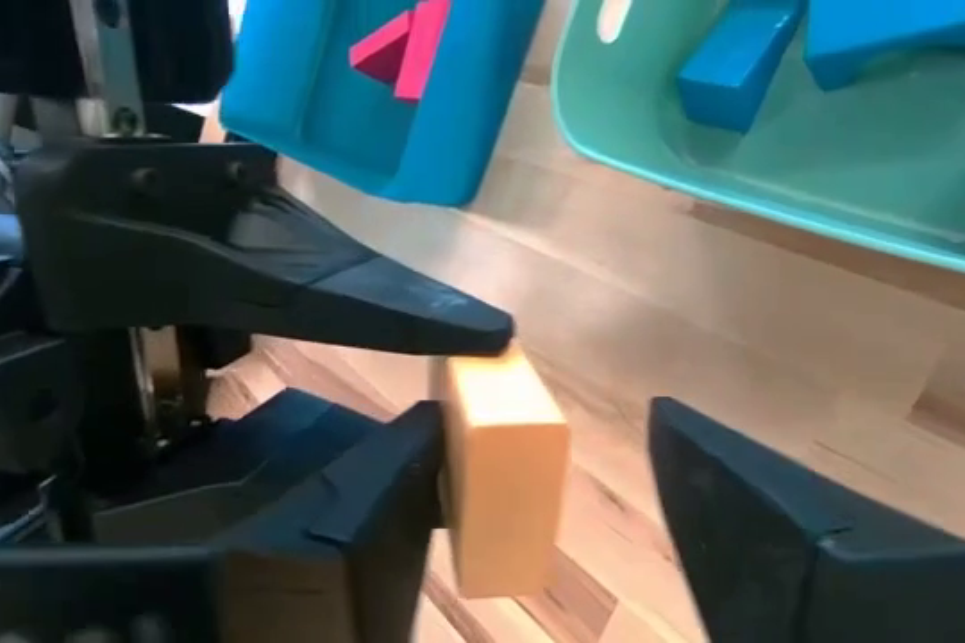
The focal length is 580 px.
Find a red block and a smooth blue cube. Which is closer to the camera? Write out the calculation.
Red block: pixel (376, 54), depth: about 38.5 cm
Smooth blue cube: pixel (730, 68), depth: about 23.9 cm
Depths: 23.9 < 38.5
Closer: smooth blue cube
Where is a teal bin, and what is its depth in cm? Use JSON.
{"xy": [872, 163], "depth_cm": 22.3}
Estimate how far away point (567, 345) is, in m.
0.312
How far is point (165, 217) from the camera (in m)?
0.128
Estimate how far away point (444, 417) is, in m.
0.103
